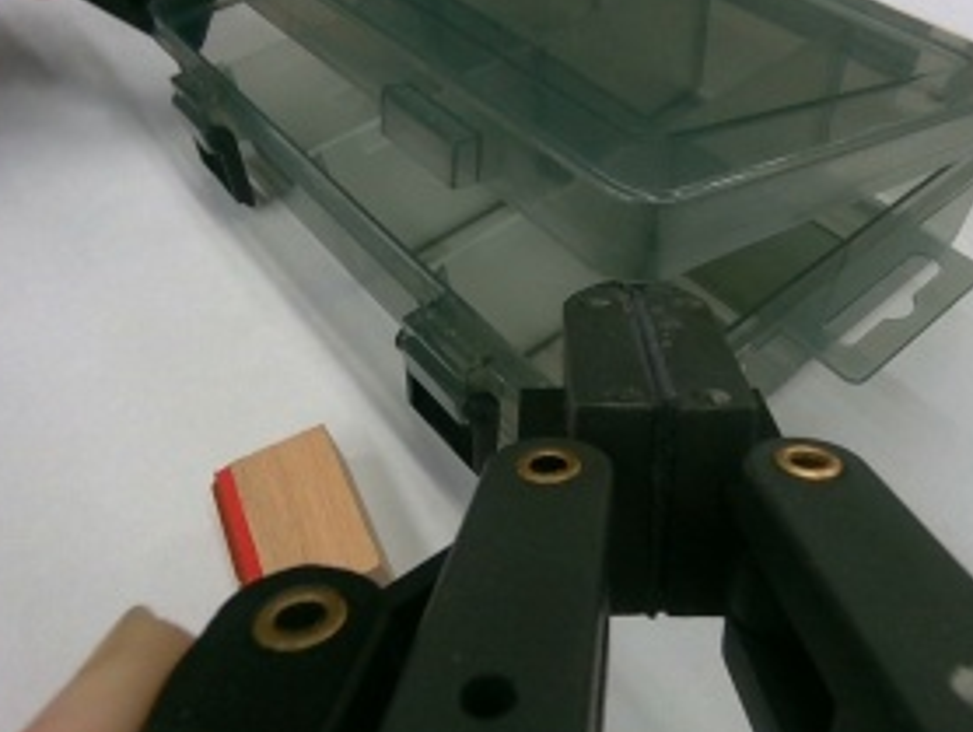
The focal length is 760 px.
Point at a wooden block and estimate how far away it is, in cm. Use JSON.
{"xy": [292, 513], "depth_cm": 14.2}
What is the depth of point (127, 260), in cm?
20.8
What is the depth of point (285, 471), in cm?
14.8
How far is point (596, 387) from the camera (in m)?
0.082
